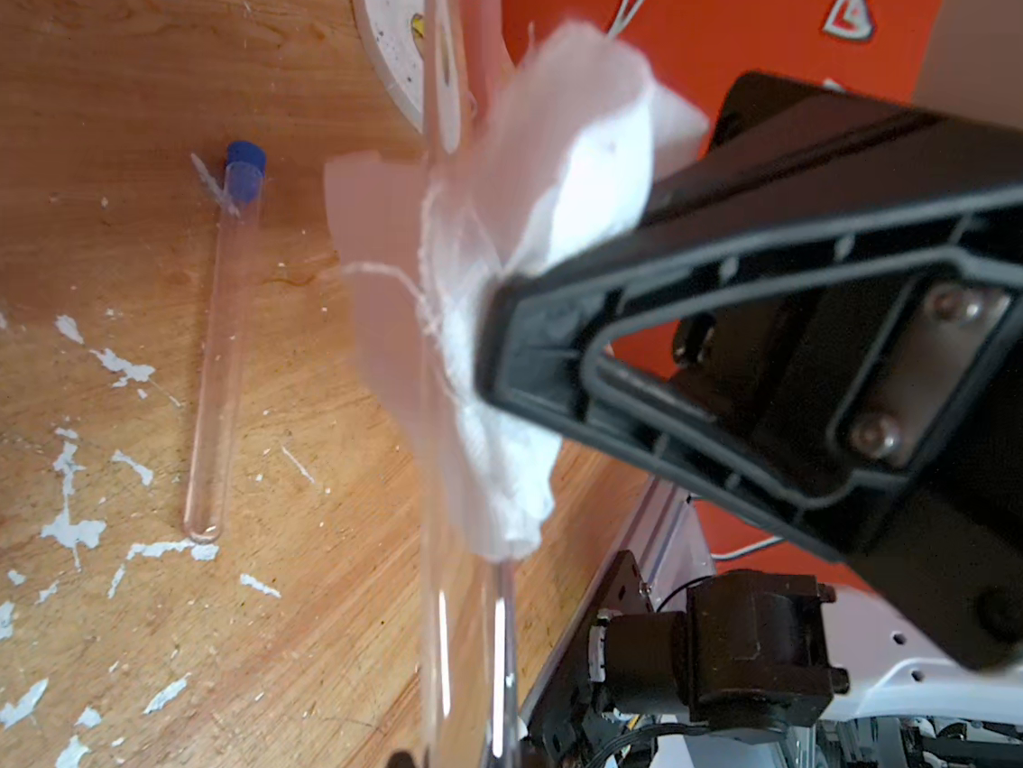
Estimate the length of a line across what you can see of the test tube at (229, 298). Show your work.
True span ≈ 15.8 cm
Edges: (201, 542), (248, 143)
Span in the image = √((248 - 201)² + (542 - 143)²) = 402 px
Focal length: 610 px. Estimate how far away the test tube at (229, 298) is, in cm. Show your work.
Distance from the camera = focal length × true span / span in the image = 610 × 15.8 / 402 = 24.0 cm
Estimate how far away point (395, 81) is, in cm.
37.6
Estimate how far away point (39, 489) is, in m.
0.18
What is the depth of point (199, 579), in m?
0.22
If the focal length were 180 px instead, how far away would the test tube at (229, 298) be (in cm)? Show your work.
Distance from the camera = focal length × true span / span in the image = 180 × 15.8 / 402 = 7.1 cm
